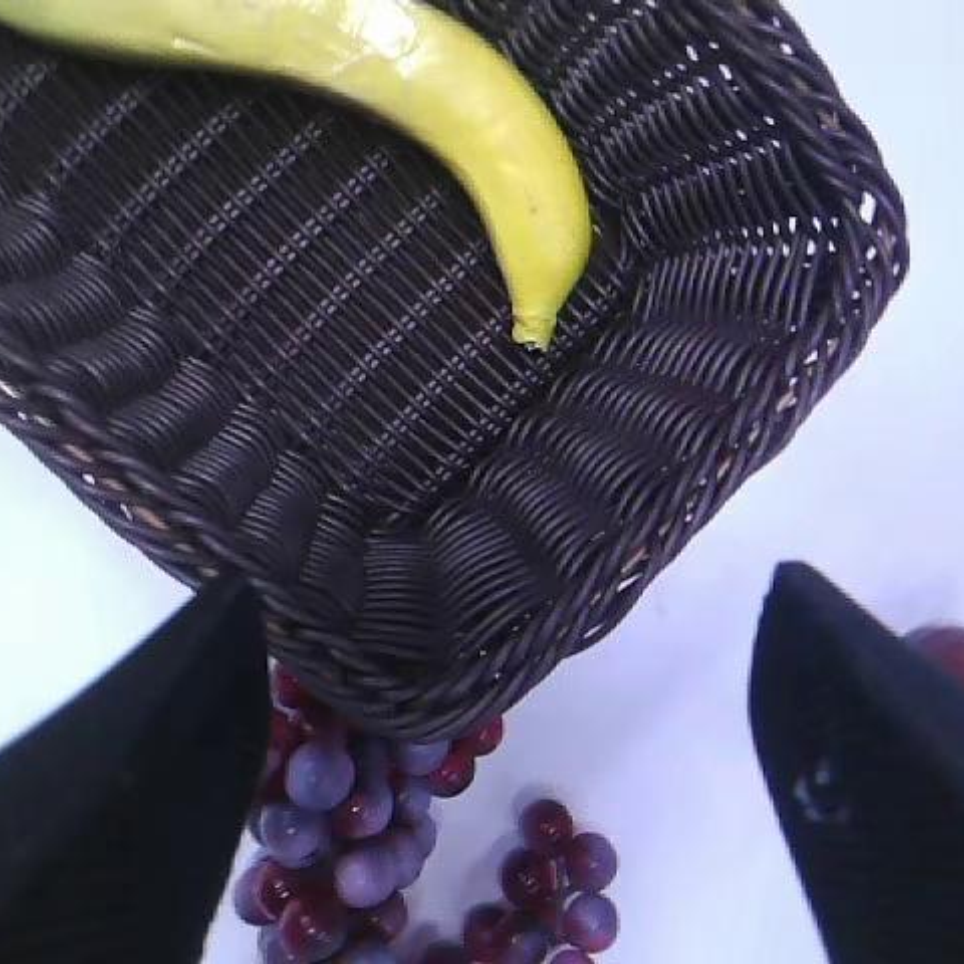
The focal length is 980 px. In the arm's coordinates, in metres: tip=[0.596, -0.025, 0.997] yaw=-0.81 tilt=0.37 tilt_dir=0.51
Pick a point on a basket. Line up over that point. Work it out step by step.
Basket: pixel (217, 292)
Spot straight below the gripper: (450, 481)
Gap right in the image ≈ -0.070 m
Gap up in the image ≈ 0.060 m
Image right, in the arm's axes = (cos(yaw), sin(yaw)) = (cos(-0.81), sin(-0.81)) = (0.689, -0.724)
Image up, in the arm's axes = (-sin(yaw), cos(yaw)) = (0.724, 0.689)
Move = gap right × image right + gap up × image up = -0.070 × (0.689, -0.724) + 0.060 × (0.724, 0.689) = (-0.005, 0.092) m
Goal = tip + move = (0.596, -0.025) + (-0.005, 0.092) = (0.591, 0.067) m
Length of the move = √((-0.005)² + 0.092²) = 0.092 m
Lined up before moving (within 0.02 m)? 0.092 ≥ 0.02, so no
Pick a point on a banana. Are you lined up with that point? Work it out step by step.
Banana: pixel (396, 59)
Spot straight below the gripper: (450, 481)
Gap right in the image ≈ -0.015 m
Gap up in the image ≈ 0.122 m
Image right, in the arm's axes = (cos(yaw), sin(yaw)) = (cos(-0.81), sin(-0.81)) = (0.689, -0.724)
Image up, in the arm's axes = (-sin(yaw), cos(yaw)) = (0.724, 0.689)
Move = gap right × image right + gap up × image up = -0.015 × (0.689, -0.724) + 0.122 × (0.724, 0.689) = (0.078, 0.095) m
Goal = tip + move = (0.596, -0.025) + (0.078, 0.095) = (0.674, 0.070) m
Length of the move = √(0.078² + 0.095²) = 0.123 m
Lined up (within 0.02 m)? 0.123 ≥ 0.02, so no
